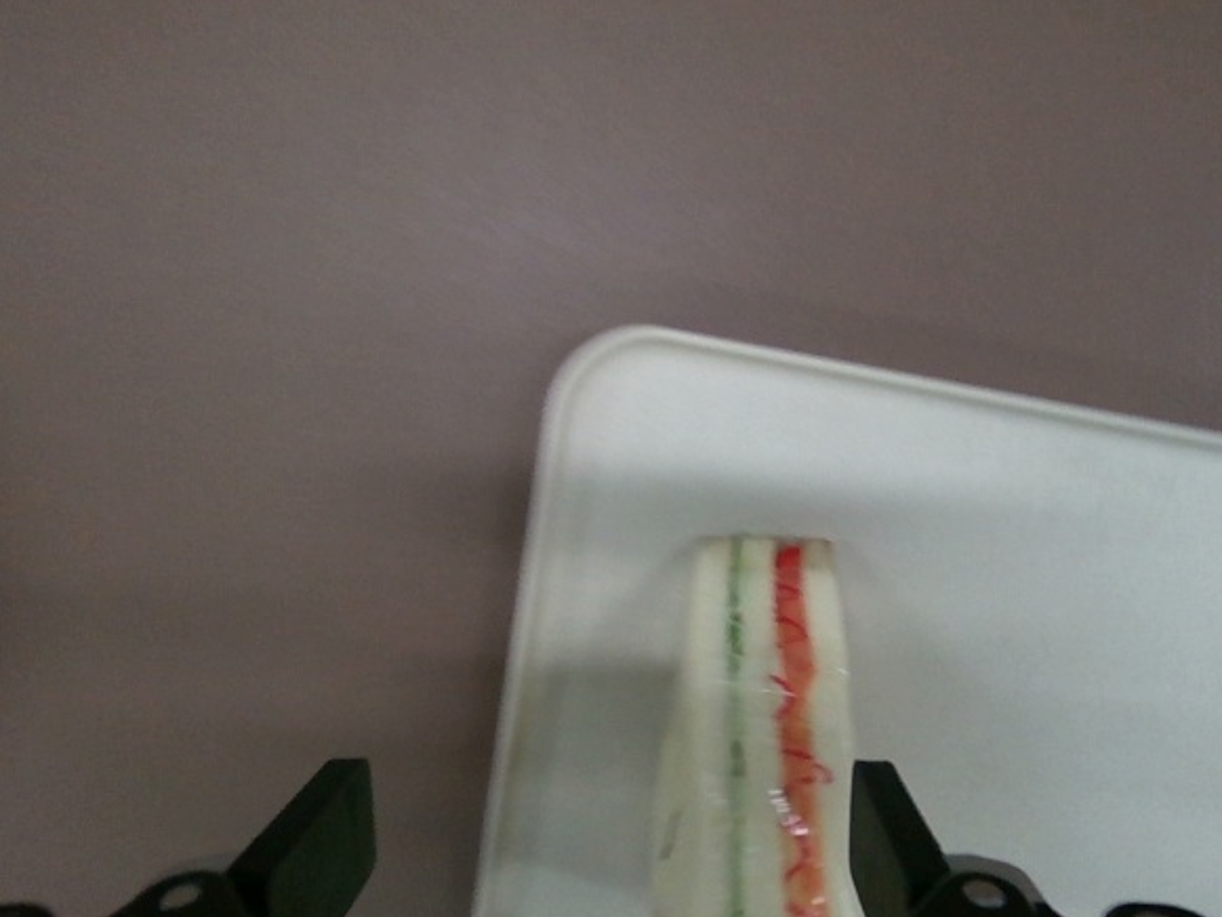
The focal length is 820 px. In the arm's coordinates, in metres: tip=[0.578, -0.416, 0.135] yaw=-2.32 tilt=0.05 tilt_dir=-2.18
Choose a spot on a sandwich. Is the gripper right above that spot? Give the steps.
Sandwich: at (762, 772)
Where the gripper would land: (626, 595)
Error right in the picture ≈ 0.040 m
Error up in the picture ≈ -0.038 m
Picture right, in the arm's axes = (cos(yaw), sin(yaw)) = (cos(-2.32), sin(-2.32)) = (-0.681, -0.732)
Picture up, in the arm's axes = (-sin(yaw), cos(yaw)) = (0.732, -0.681)
Move = error right × picture right + error up × picture up = 0.040 × (-0.681, -0.732) + (-0.038) × (0.732, -0.681) = (-0.055, -0.003) m
Goal = tip + move = (0.578, -0.416) + (-0.055, -0.003) = (0.523, -0.419) m
Length of the move = √((-0.055)² + (-0.003)²) = 0.055 m
Lined up (within 0.02 m)? 0.055 ≥ 0.02, so no
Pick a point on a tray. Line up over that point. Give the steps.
Tray: at (1052, 541)
Where the gripper would land: (626, 595)
Error right in the picture ≈ 0.158 m
Error up in the picture ≈ 0.016 m
Picture right, in the arm's axes = (cos(yaw), sin(yaw)) = (cos(-2.32), sin(-2.32)) = (-0.681, -0.732)
Picture up, in the arm's axes = (-sin(yaw), cos(yaw)) = (0.732, -0.681)
Move = error right × picture right + error up × picture up = 0.158 × (-0.681, -0.732) + 0.016 × (0.732, -0.681) = (-0.096, -0.127) m
Goal = tip + move = (0.578, -0.416) + (-0.096, -0.127) = (0.482, -0.543) m
Length of the move = √((-0.096)² + (-0.127)²) = 0.159 m
Lined up before moving (within 0.02 m)? 0.159 ≥ 0.02, so no
